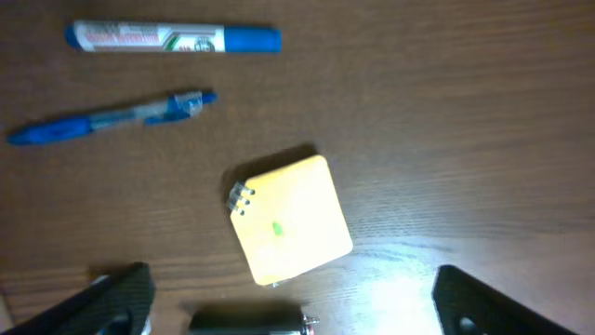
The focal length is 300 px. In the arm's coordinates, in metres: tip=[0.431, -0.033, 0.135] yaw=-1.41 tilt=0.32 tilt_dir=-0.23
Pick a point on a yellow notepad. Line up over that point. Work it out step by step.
Yellow notepad: pixel (288, 220)
Where the gripper would land: (273, 190)
Error right in the picture ≈ 0.010 m
Error up in the picture ≈ -0.023 m
Picture right, in the arm's axes = (cos(yaw), sin(yaw)) = (cos(-1.41), sin(-1.41)) = (0.160, -0.987)
Picture up, in the arm's axes = (-sin(yaw), cos(yaw)) = (0.987, 0.160)
Move = error right × picture right + error up × picture up = 0.010 × (0.160, -0.987) + (-0.023) × (0.987, 0.160) = (-0.021, -0.014) m
Goal = tip + move = (0.431, -0.033) + (-0.021, -0.014) = (0.410, -0.047) m
Length of the move = √((-0.021)² + (-0.014)²) = 0.025 m
Lined up to begin with (within 0.02 m)? 0.025 ≥ 0.02, so no
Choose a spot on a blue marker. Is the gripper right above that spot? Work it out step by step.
Blue marker: pixel (94, 36)
Where the gripper would land: (273, 190)
Error right in the picture ≈ -0.117 m
Error up in the picture ≈ 0.103 m
Picture right, in the arm's axes = (cos(yaw), sin(yaw)) = (cos(-1.41), sin(-1.41)) = (0.160, -0.987)
Picture up, in the arm's axes = (-sin(yaw), cos(yaw)) = (0.987, 0.160)
Move = error right × picture right + error up × picture up = -0.117 × (0.160, -0.987) + 0.103 × (0.987, 0.160) = (0.083, 0.132) m
Goal = tip + move = (0.431, -0.033) + (0.083, 0.132) = (0.514, 0.099) m
Length of the move = √(0.083² + 0.132²) = 0.156 m
Lined up (within 0.02 m)? 0.156 ≥ 0.02, so no
